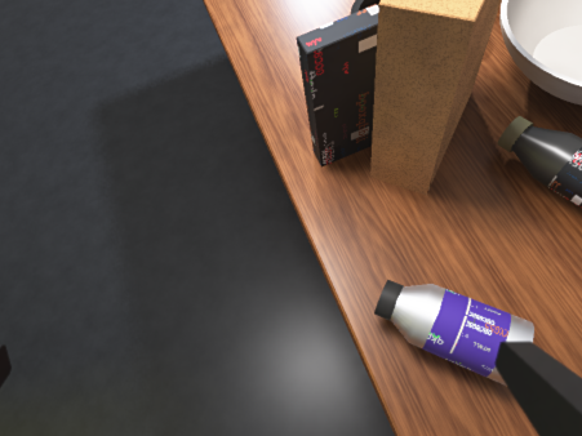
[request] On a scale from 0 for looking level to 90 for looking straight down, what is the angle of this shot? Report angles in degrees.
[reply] 61
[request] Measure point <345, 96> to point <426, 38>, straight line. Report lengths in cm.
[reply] 11
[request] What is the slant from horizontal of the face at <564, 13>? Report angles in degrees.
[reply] 43
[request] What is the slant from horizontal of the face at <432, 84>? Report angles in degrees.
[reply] 90
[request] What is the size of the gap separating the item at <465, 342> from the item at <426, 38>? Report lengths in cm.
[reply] 10
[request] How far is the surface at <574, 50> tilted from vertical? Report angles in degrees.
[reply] 90
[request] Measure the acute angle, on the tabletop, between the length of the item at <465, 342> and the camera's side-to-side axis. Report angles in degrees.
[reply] 27
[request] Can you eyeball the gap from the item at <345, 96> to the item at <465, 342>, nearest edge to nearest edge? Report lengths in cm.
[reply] 14
